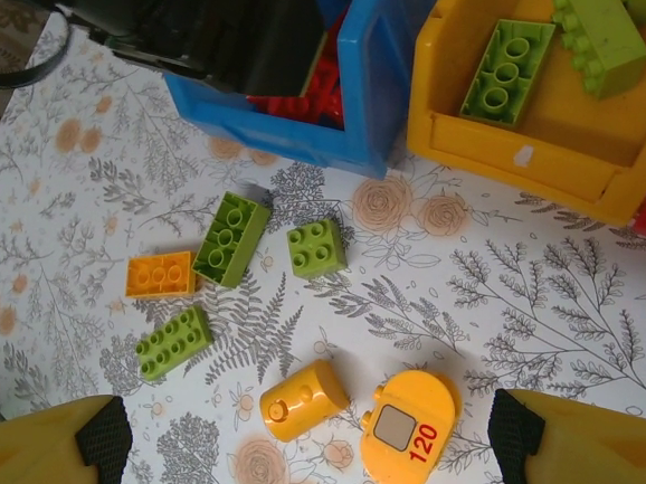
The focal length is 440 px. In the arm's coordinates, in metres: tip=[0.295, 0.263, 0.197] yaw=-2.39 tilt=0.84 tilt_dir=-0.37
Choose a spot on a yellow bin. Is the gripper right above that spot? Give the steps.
Yellow bin: at (480, 159)
Where the gripper would land: (435, 390)
Gap right in the picture: about 0.038 m
Gap up in the picture: about 0.119 m
Picture right, in the arm's axes = (cos(yaw), sin(yaw)) = (cos(-2.39), sin(-2.39)) = (-0.731, -0.683)
Picture up, in the arm's axes = (-sin(yaw), cos(yaw)) = (0.683, -0.731)
Move = gap right * picture right + gap up * picture up = 0.038 * (-0.731, -0.683) + 0.119 * (0.683, -0.731) = (0.053, -0.113) m
Goal = tip + move = (0.295, 0.263) + (0.053, -0.113) = (0.348, 0.150) m
Distance to move = sqrt(0.053^2 + (-0.113)^2) = 0.125 m
Lined up (within 0.02 m)? 0.125 >= 0.02, so no
